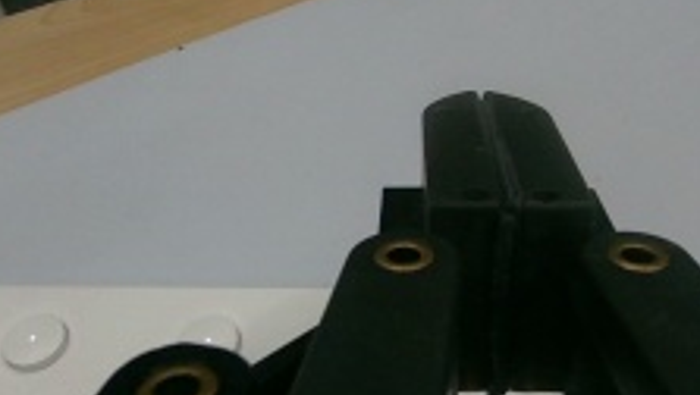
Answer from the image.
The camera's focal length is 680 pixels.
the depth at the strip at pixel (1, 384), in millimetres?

170 millimetres or so.

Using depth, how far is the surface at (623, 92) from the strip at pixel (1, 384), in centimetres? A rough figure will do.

Roughly 25 centimetres.

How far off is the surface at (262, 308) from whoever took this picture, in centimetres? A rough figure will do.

Around 18 centimetres.

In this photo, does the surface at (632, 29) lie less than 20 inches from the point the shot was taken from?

yep

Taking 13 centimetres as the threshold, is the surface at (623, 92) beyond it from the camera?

yep

